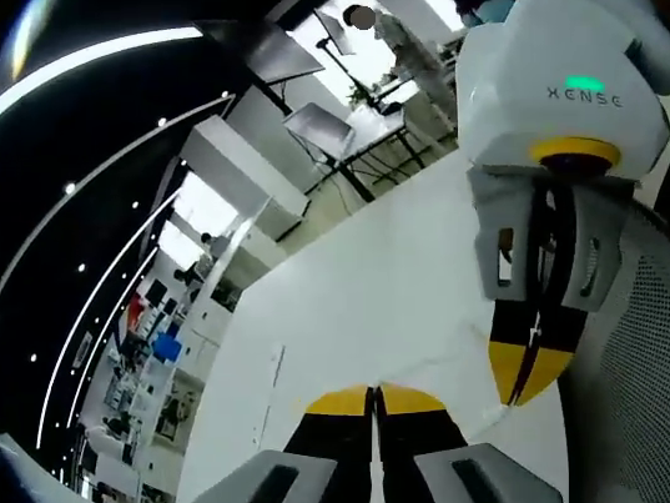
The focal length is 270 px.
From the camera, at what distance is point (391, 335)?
38.5 cm

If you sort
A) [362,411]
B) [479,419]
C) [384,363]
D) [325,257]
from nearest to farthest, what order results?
[362,411] → [479,419] → [384,363] → [325,257]

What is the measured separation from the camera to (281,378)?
474mm

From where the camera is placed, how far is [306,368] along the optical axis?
1.477ft

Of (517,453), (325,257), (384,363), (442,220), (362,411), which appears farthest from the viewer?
(325,257)

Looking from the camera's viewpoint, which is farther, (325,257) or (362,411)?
(325,257)

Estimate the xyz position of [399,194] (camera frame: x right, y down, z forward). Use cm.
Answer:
(16.6, -15.0, 66.2)

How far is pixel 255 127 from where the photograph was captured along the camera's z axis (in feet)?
13.90

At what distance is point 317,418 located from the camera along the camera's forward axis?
8.0cm

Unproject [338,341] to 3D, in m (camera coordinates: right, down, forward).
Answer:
(0.004, 0.157, 0.447)

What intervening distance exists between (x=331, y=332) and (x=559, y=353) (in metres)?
0.42

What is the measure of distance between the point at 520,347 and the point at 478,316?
9.56 inches

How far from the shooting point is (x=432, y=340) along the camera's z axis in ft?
1.09

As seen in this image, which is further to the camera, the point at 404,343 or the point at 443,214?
the point at 443,214

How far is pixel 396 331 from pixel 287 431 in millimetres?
258

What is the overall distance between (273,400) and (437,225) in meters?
0.47

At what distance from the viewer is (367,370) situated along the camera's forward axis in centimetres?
36.8

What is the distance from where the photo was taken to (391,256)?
0.51 m

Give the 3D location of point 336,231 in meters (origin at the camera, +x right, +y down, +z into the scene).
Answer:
(0.003, -0.055, 0.734)

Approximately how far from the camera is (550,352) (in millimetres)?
84

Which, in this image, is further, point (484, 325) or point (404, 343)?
point (404, 343)

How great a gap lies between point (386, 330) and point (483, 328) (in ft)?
0.51

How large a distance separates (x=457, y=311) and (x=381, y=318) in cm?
13.0
